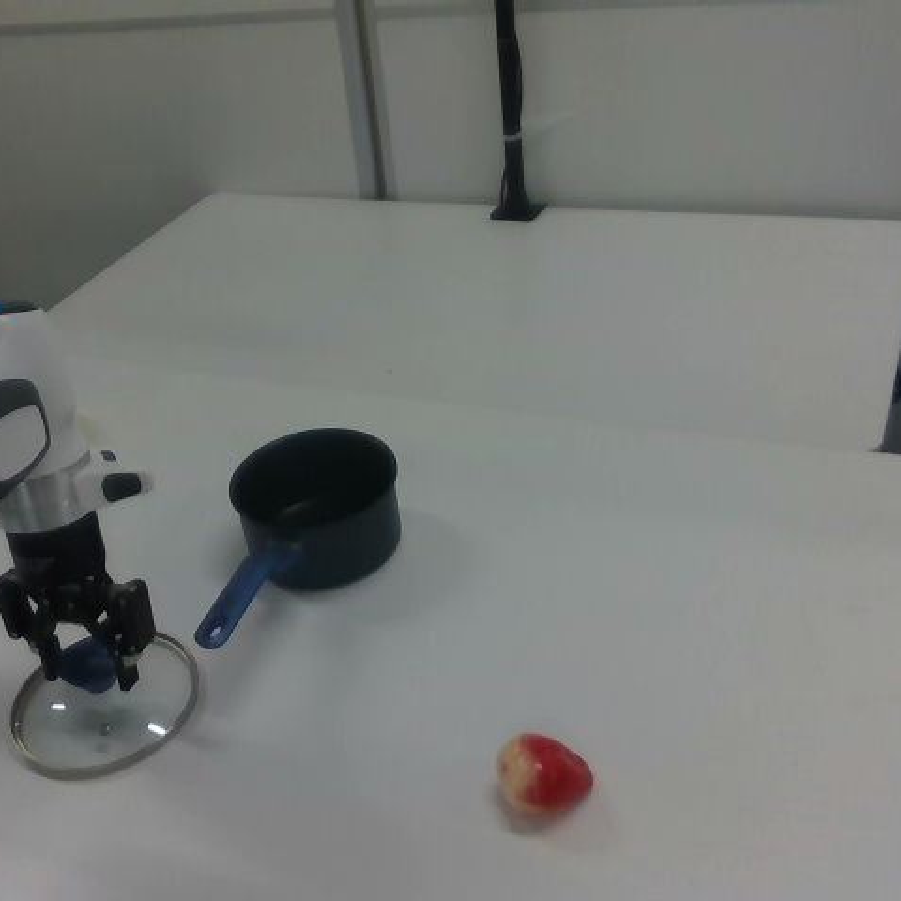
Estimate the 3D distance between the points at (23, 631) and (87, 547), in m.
0.130
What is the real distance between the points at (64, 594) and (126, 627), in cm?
6.2
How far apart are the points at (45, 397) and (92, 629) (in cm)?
21.4
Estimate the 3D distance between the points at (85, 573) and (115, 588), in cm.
2.9
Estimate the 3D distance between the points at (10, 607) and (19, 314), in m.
0.283
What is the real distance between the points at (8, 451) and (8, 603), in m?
0.229
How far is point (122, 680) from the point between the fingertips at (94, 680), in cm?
4.3
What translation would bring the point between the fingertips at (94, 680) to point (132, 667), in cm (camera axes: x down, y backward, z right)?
-1.8, 3.3, 4.0
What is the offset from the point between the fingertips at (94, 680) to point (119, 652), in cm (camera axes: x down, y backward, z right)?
-3.3, 4.6, 3.1
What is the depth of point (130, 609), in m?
0.944
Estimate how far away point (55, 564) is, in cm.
92.5
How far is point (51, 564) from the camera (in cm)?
92.4
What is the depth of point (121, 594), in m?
0.943
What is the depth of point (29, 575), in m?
0.933
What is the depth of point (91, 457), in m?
0.933
